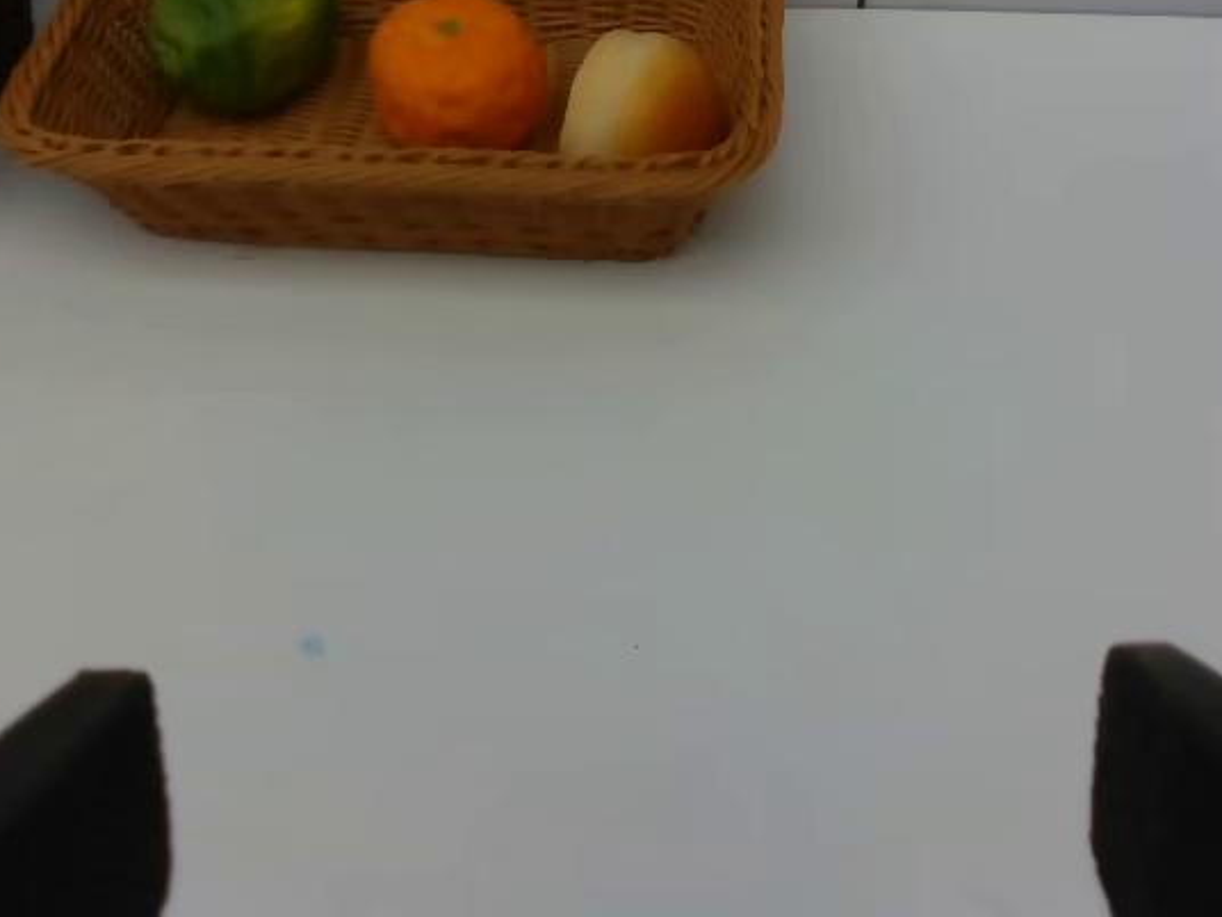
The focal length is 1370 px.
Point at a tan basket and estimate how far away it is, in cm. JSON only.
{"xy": [404, 199], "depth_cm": 51.6}
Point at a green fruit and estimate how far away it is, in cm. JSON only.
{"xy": [245, 28], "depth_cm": 56.4}
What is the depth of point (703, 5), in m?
0.620
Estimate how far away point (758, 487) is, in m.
0.472
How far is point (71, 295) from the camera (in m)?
0.556
